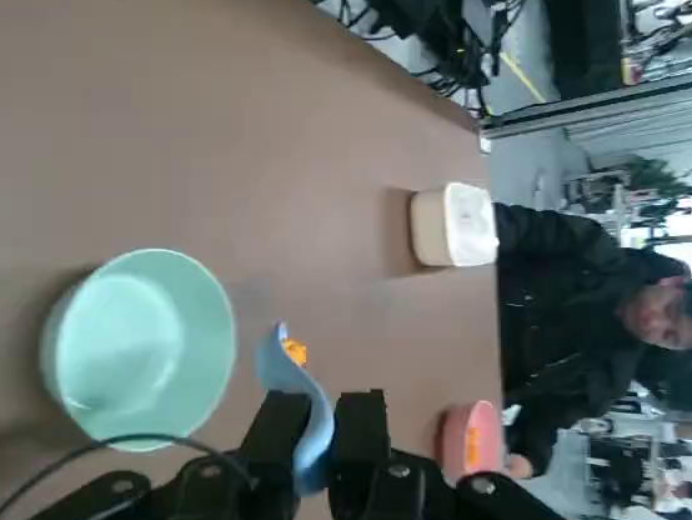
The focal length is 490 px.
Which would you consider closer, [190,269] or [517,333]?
[190,269]

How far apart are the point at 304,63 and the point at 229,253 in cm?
23.0

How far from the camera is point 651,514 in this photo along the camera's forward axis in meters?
6.314

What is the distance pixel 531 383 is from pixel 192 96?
1.215 metres

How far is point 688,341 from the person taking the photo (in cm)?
118.6

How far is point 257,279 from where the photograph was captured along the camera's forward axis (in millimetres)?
429

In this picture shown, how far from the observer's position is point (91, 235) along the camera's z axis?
30.7 centimetres

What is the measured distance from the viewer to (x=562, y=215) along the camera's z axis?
1366 millimetres

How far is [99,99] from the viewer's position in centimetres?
31.7

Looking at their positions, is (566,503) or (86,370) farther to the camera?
(566,503)

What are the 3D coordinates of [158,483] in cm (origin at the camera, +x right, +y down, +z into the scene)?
(-13.0, 15.4, 33.3)

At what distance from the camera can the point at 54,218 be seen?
289 mm

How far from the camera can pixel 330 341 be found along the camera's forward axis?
51.3 cm

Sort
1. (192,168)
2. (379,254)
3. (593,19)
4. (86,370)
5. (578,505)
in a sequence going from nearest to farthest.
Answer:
1. (86,370)
2. (192,168)
3. (379,254)
4. (593,19)
5. (578,505)

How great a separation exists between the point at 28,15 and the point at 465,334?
2.418ft

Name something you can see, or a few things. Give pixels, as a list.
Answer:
- blue spoon (315, 430)

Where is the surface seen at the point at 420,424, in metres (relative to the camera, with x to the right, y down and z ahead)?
(0.105, 0.232, 0.679)

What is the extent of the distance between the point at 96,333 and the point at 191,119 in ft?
0.582
